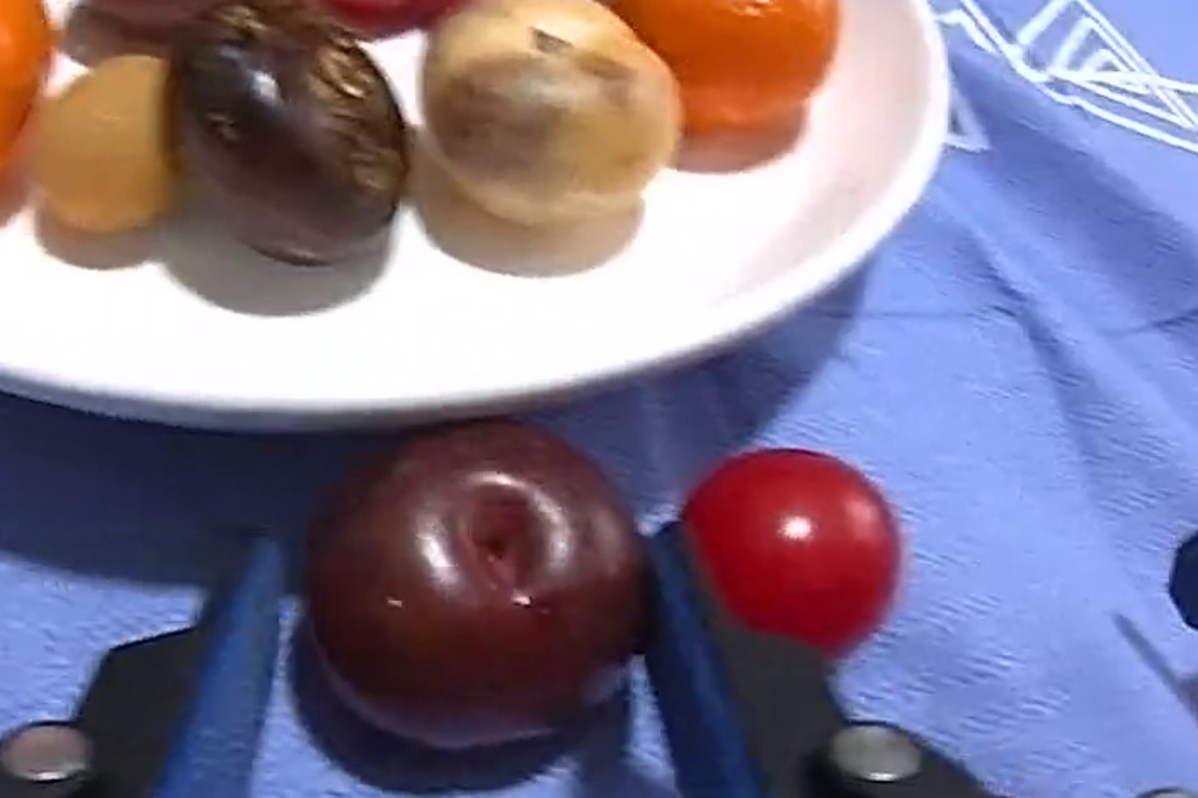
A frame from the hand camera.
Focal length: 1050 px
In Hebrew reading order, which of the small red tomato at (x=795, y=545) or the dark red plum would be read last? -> The dark red plum.
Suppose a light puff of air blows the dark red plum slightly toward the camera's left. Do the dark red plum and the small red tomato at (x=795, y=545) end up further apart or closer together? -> Further apart.
